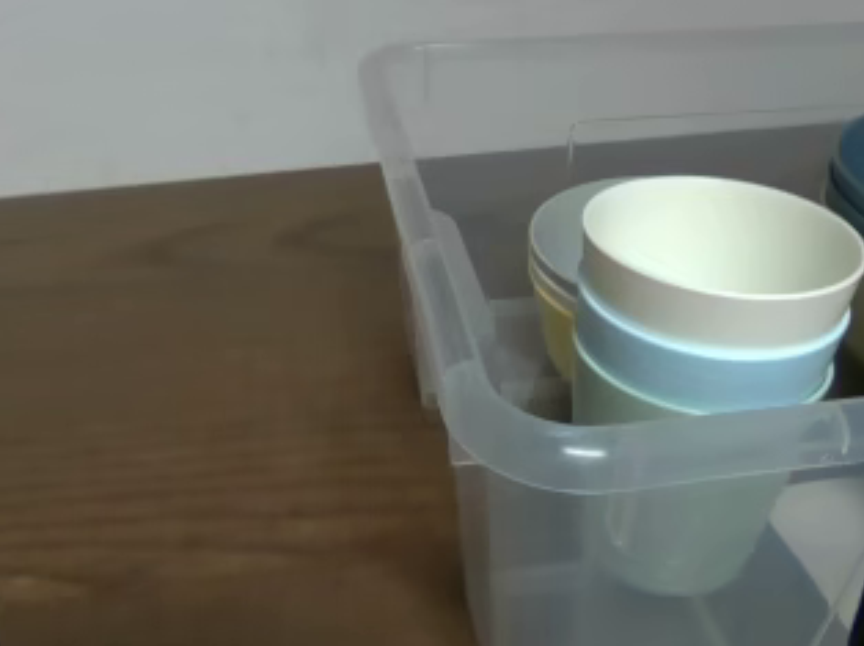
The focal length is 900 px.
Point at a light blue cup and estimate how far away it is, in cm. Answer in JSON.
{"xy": [711, 380], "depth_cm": 23.2}
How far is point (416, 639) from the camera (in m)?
0.293
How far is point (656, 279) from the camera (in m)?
0.230
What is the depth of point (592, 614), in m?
0.211
